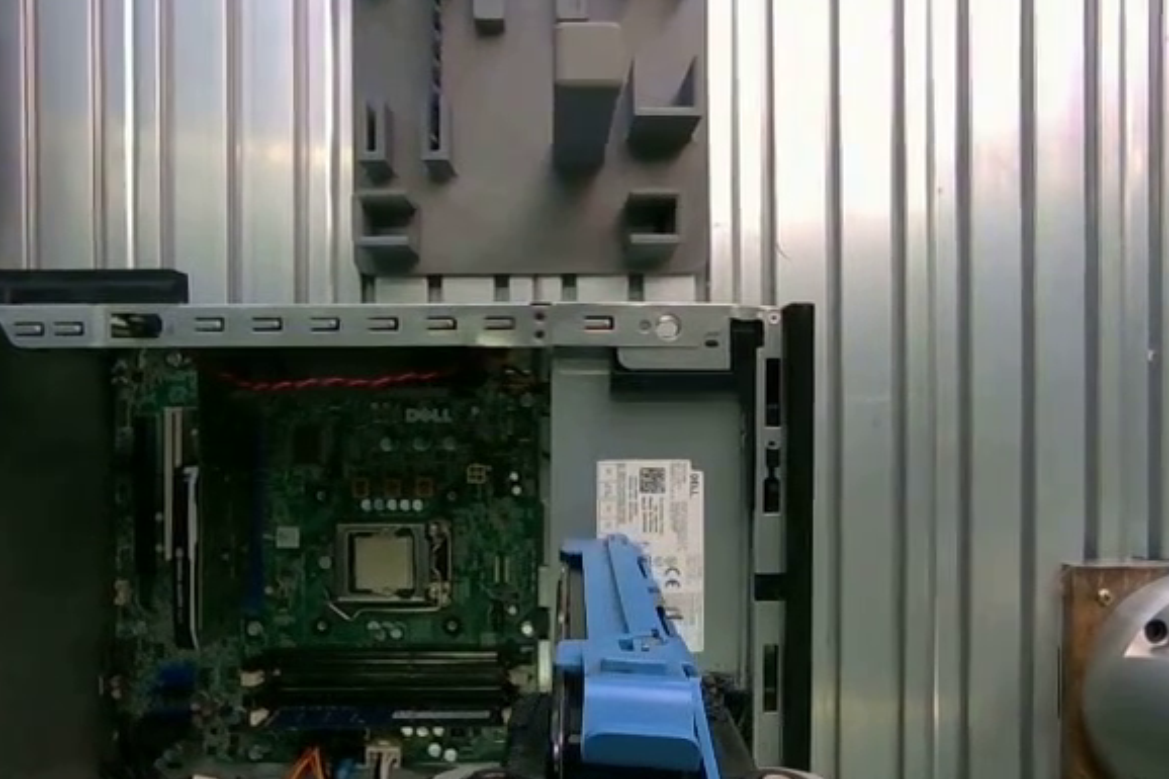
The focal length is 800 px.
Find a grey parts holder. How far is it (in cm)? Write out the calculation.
Location: (528, 69)
Edge pixels: (354, 96), (704, 96)
Size in the image = 704 - 354 = 350 px
True size ~ 20.1 cm
Depth = focal length * true size / size in the image = 800 * 20.1 / 350 = 45.9 cm
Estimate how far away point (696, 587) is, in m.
0.32
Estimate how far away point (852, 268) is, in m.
0.48
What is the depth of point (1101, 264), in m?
0.48
